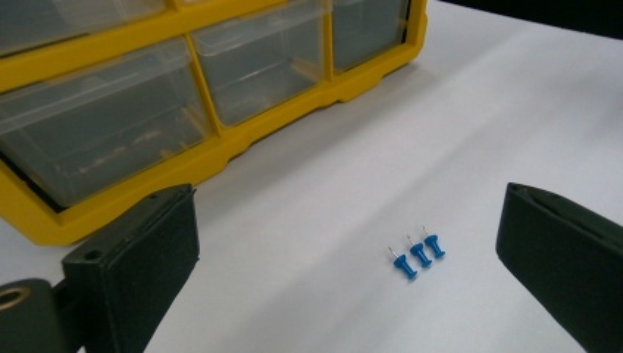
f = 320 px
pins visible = Yes.
